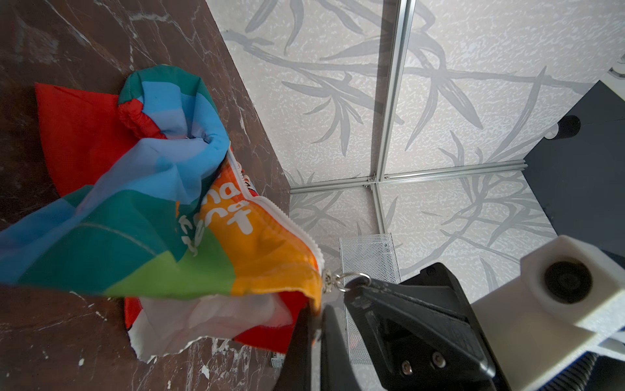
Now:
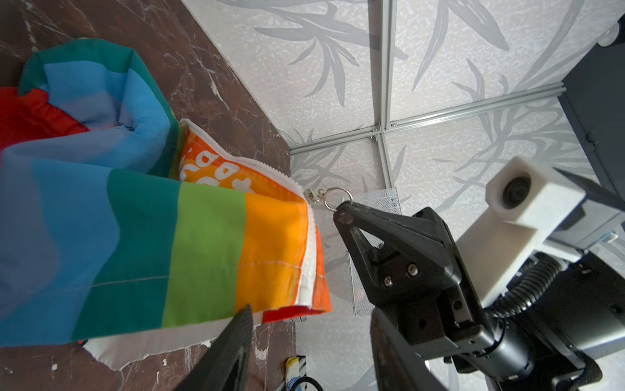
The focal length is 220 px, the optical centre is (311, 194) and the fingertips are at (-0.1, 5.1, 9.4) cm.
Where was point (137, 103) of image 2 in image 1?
[207, 121]
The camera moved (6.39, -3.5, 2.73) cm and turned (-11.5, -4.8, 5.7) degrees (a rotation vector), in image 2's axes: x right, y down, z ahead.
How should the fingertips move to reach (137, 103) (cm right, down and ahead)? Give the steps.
Match in image 1: (207, 121)
Lens distortion: small
Corrected for the turn = (207, 121) rotated by (11.5, 4.8, -5.7) degrees = (212, 83)
Parallax in x = 212 - 137 = 75 px
Pixels from centre = 212 - 311 = -99 px
Depth = (focal length * move right - pixels from centre * move ahead) / parallax = (220 * 6.39 - (-99) * 2.73) / 75 = (1405.8 - (-270.27)) / 75 = 1676.07 / 75 = 22.3 cm
Right of the camera ≈ -17.7 cm
Down from the camera ≈ -8.8 cm
From the fingertips = (right, down, depth) - fingertips = (-17.7, -8.8, 22.3) - (-0.1, 5.1, 9.4) = (-17.6, -13.9, 12.9) cm
Between the fingers? no
